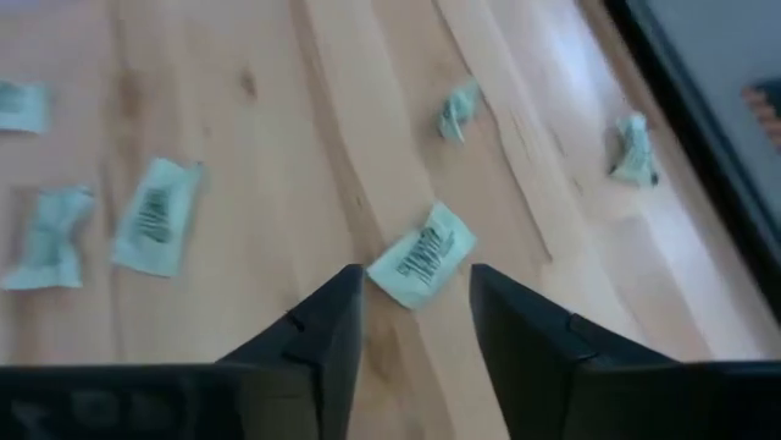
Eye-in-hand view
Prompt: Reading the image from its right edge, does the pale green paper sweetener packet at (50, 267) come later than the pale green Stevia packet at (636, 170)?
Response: Yes

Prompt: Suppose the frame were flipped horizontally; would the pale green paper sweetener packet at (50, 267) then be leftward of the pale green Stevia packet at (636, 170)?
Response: No

